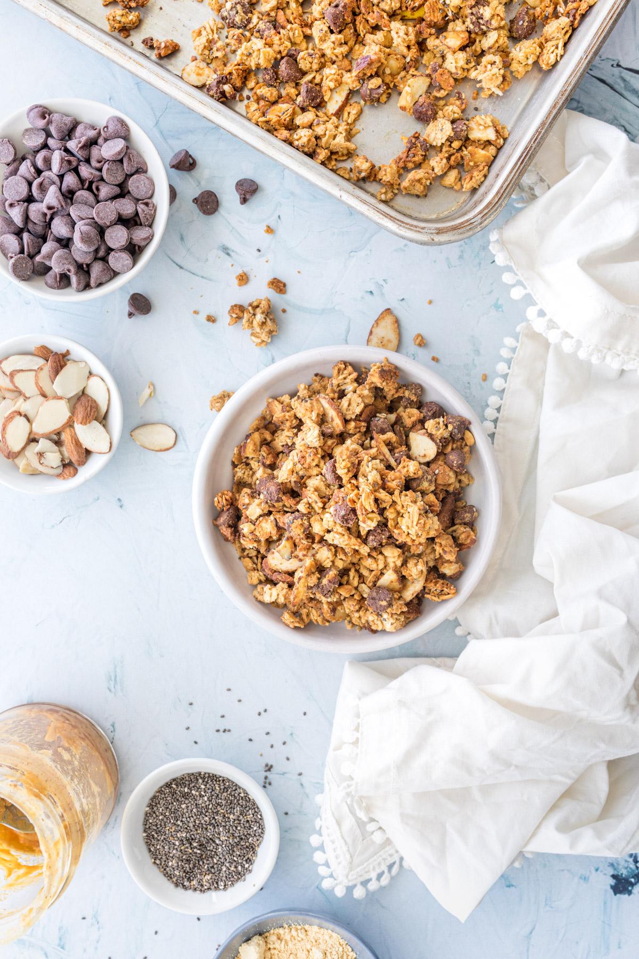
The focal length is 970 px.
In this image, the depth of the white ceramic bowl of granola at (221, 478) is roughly 45 cm.
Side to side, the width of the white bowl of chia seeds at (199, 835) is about 8 cm.
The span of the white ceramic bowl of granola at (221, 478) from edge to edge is 14 cm.
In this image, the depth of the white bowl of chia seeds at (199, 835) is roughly 48 cm.
